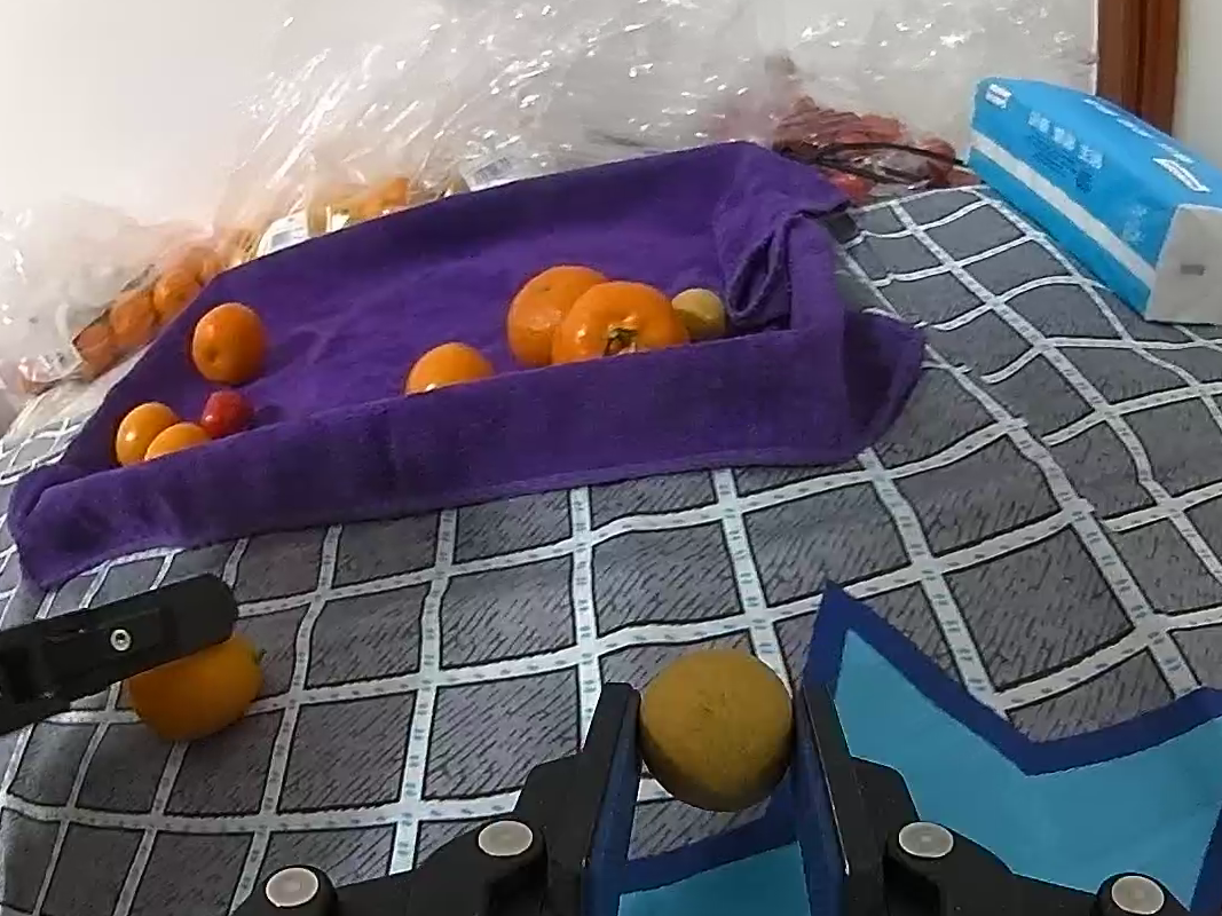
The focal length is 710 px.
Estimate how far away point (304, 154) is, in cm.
36.6
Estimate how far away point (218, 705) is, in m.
0.148
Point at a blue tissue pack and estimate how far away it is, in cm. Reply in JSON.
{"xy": [1182, 241], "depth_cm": 20.4}
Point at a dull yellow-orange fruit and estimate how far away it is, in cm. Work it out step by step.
Position in the image: (711, 710)
Endpoints: (715, 650), (715, 810)
Size in pixels = 810 − 650 = 160 px
Physical size ≈ 2.6 cm
Distance = focal length × physical size / size in pixels = 710 × 2.6 / 160 = 11.5 cm
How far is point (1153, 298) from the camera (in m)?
0.224
